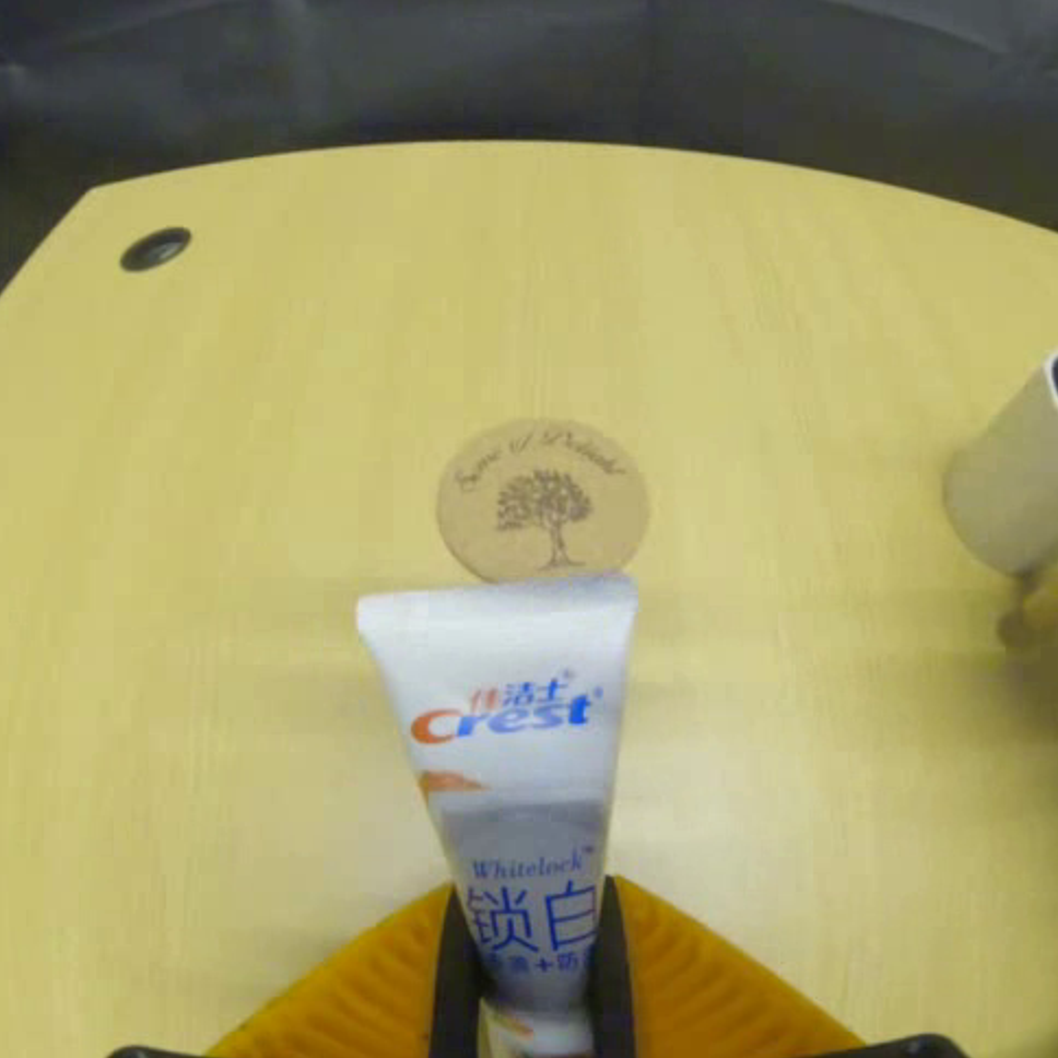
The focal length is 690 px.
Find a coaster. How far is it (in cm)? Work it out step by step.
Position in the image: (538, 490)
Edge pixels: (438, 500), (645, 500)
Apparent size = 645 − 438 = 207 px
Actual size ≈ 9.9 cm
Depth = focal length × actual size / apparent size = 690 × 9.9 / 207 = 33.0 cm
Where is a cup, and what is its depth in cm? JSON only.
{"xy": [1052, 468], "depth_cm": 24.3}
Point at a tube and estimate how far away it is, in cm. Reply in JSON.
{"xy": [499, 654], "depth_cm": 9.3}
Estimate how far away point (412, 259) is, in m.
0.430
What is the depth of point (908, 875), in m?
0.238
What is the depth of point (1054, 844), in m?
0.237
